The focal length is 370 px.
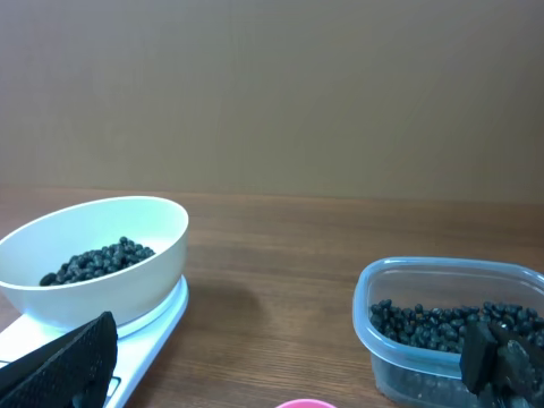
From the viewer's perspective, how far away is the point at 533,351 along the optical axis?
0.233ft

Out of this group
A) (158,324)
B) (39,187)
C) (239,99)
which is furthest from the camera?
(39,187)

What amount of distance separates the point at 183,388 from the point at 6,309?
0.810 ft

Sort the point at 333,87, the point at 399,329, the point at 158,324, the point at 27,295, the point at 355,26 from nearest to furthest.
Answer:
the point at 27,295 → the point at 399,329 → the point at 158,324 → the point at 355,26 → the point at 333,87

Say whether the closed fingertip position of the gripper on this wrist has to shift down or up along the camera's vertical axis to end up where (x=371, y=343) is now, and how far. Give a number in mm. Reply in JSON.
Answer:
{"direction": "down", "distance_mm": 61}

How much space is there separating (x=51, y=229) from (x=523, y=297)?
449 millimetres

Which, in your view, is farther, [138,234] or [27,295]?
[138,234]

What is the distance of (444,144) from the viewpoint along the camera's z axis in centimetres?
55.7

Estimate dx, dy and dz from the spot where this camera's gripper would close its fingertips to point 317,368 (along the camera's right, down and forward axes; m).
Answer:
(0.034, 0.107, 0.219)

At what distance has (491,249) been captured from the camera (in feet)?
1.490

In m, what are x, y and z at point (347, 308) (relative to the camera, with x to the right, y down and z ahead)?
(0.079, 0.109, 0.378)

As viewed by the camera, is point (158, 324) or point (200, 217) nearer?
point (158, 324)

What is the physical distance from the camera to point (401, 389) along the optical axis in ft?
0.852

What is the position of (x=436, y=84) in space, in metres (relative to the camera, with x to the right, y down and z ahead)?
(0.243, -0.176, 0.524)

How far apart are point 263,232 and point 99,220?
216 mm

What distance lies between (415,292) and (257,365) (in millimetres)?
155

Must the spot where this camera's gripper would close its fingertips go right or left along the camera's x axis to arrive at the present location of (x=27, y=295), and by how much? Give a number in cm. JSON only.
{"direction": "left", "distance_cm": 18.3}

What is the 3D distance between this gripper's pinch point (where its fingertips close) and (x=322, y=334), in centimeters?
27.3

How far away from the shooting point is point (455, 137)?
0.548 metres

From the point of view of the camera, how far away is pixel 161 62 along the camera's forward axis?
61.2 centimetres

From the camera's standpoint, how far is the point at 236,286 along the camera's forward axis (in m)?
0.427

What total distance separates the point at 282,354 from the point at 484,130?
1.464ft

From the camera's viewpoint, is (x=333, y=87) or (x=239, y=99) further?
(x=239, y=99)

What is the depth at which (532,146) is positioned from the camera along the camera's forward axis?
20.73 inches

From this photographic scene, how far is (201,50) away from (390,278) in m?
0.463

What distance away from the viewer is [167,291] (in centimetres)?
34.1

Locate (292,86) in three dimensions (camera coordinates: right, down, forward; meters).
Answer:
(0.034, -0.185, 0.577)
